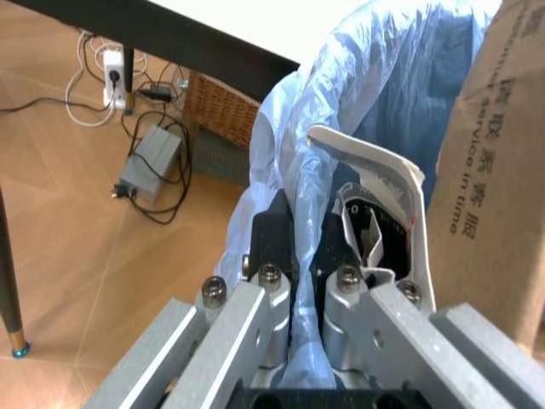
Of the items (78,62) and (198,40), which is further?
(78,62)

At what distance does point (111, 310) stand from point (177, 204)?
353 mm

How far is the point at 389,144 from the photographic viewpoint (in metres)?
0.183

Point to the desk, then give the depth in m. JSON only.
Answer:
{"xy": [213, 38], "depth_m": 0.228}

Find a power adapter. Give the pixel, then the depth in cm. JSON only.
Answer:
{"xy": [149, 162], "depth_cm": 102.7}

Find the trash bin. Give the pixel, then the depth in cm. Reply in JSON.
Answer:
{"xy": [375, 77], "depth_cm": 13.9}

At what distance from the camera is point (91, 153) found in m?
1.021

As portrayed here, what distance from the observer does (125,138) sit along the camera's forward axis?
3.632 ft

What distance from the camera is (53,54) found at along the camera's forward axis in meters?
1.195

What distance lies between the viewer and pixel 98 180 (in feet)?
3.213

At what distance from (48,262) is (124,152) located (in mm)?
397

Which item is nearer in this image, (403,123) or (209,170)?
(403,123)

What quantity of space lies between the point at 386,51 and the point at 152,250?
0.923m

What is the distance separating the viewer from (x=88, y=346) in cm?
73.6

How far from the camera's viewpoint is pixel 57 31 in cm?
126.8

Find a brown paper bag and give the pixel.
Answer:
[494,187]

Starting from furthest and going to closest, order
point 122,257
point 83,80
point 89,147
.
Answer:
1. point 83,80
2. point 89,147
3. point 122,257

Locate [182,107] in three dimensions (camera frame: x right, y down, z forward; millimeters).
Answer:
(-409, -345, 1293)

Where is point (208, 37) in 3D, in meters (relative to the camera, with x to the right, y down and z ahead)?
(-0.051, -0.105, 0.227)

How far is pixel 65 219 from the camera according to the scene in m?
0.875

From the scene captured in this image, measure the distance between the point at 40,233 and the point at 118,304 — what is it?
0.297m
